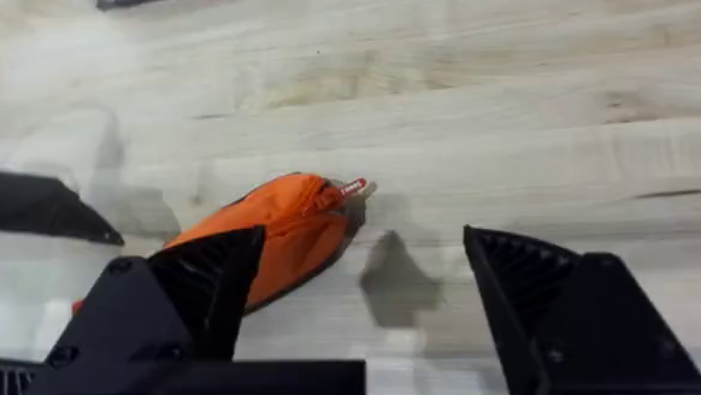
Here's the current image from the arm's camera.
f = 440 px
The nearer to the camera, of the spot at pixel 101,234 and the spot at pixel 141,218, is the spot at pixel 101,234.
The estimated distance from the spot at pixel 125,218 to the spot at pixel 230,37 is 8 in.
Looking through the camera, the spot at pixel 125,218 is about 18 in away.
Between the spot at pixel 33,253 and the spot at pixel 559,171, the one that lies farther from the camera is the spot at pixel 33,253.
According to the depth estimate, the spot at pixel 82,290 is 18 in from the camera.
